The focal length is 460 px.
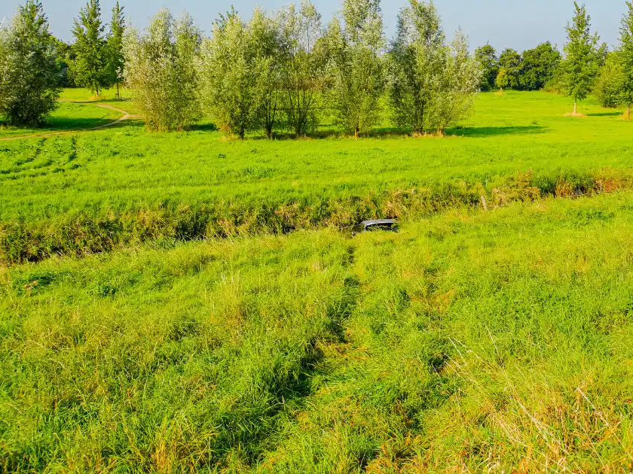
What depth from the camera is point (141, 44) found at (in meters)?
43.2

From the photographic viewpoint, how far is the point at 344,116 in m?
38.7

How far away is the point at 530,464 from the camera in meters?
3.93

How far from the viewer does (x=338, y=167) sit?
905 inches

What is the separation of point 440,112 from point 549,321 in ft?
111

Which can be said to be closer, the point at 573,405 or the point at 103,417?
the point at 573,405

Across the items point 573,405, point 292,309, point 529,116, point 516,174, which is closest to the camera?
point 573,405

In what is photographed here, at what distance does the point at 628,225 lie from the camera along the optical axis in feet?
40.7

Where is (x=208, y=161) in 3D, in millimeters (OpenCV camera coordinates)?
(-5688, -4055, 25360)

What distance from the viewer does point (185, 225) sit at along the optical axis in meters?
15.6

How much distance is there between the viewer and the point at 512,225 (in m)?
13.9

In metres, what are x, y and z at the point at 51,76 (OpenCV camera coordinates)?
(-24.38, -14.97, 45.66)

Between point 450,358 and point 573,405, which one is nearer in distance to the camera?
point 573,405

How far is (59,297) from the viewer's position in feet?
31.7

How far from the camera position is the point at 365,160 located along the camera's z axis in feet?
81.3

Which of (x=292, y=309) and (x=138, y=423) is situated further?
(x=292, y=309)

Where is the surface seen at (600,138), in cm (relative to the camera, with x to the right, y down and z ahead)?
(2313, -808, 3513)

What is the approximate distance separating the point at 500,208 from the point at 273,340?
460 inches

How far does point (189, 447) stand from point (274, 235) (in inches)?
371

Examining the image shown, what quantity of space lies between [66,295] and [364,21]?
34.4 metres

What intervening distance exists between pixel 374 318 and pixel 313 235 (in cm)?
626

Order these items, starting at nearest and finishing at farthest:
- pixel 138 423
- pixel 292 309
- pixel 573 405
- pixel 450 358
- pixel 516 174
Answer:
1. pixel 573 405
2. pixel 138 423
3. pixel 450 358
4. pixel 292 309
5. pixel 516 174

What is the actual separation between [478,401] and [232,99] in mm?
34118
